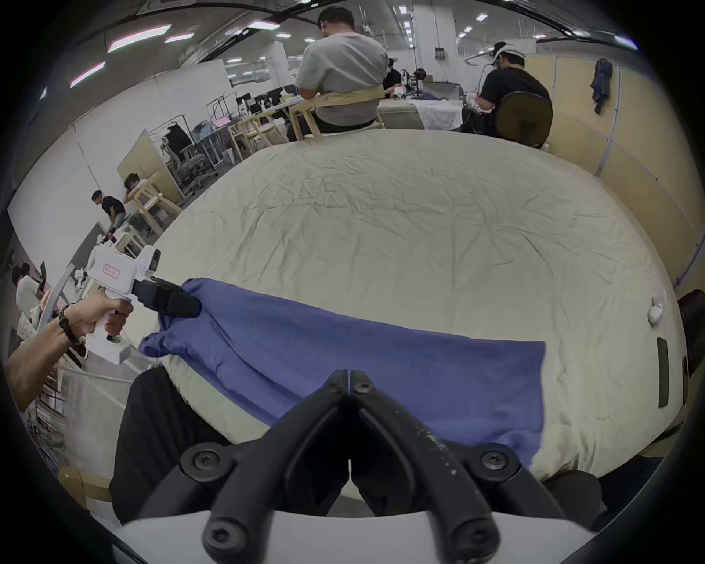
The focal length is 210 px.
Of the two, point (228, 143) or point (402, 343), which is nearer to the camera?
point (402, 343)

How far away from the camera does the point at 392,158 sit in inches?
21.68

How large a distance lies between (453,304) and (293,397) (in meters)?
0.219

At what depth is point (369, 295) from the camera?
278 millimetres

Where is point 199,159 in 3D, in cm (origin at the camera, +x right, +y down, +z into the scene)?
(-248.2, -200.0, 238.0)

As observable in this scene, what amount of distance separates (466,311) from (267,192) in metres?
0.585

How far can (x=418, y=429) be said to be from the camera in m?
0.062

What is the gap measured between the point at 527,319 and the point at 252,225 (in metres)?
0.556

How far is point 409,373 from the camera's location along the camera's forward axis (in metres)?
0.194

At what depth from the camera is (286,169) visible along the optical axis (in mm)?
639

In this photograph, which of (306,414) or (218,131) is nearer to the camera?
(306,414)

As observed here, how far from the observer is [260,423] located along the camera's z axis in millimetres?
199

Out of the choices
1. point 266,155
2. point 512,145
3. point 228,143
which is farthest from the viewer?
point 228,143

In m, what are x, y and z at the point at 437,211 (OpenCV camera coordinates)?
(0.160, -0.135, 0.361)

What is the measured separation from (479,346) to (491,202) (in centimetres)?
32.7

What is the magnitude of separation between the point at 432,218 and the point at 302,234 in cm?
24.5

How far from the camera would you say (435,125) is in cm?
138.0

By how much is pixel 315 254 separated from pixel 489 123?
1.441 meters

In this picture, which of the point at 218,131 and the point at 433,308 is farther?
the point at 218,131

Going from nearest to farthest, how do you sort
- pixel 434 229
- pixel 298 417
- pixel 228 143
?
pixel 298 417, pixel 434 229, pixel 228 143

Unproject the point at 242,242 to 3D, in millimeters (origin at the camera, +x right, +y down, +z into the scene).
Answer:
(-243, -89, 414)

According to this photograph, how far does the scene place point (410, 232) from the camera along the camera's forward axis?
33.8 cm

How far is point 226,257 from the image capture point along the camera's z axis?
396 mm
